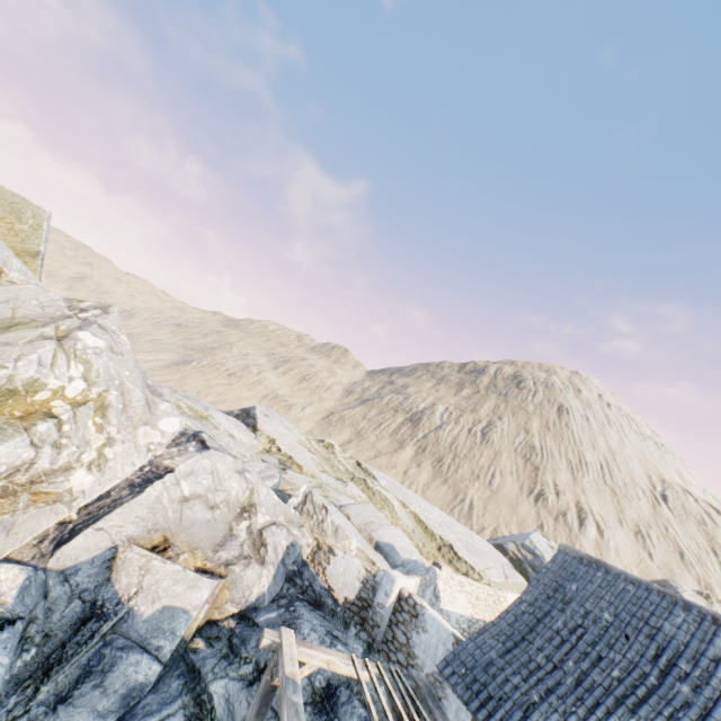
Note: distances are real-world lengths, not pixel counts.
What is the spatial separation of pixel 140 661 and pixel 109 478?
404cm

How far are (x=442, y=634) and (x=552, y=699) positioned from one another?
5.40 metres

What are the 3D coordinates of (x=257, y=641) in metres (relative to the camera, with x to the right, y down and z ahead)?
(-2.52, 6.86, 8.80)

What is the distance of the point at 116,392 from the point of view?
34.2ft

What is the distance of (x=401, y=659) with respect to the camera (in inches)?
429

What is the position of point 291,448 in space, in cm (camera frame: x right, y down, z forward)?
(-420, 536, 2186)

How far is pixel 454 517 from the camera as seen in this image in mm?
50000

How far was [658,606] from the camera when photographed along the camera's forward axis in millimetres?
6348

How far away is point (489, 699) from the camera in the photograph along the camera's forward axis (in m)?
6.04

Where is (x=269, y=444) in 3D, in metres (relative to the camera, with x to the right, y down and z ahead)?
(-5.44, 5.03, 21.61)

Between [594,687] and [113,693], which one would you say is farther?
[113,693]

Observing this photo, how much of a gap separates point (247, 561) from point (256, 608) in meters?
1.29

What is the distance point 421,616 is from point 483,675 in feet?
17.2

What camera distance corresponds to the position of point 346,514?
17.0 metres

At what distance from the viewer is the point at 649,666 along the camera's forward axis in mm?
5703

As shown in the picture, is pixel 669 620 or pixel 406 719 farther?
pixel 669 620

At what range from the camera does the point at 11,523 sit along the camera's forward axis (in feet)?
25.4

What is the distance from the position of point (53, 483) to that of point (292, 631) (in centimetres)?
657

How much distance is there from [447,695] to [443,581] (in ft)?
24.0

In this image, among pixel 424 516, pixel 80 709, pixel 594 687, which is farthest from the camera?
pixel 424 516

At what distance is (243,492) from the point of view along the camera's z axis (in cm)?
1227

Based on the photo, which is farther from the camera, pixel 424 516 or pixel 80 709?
pixel 424 516

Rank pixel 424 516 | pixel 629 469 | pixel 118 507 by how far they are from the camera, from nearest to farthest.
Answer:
1. pixel 118 507
2. pixel 424 516
3. pixel 629 469
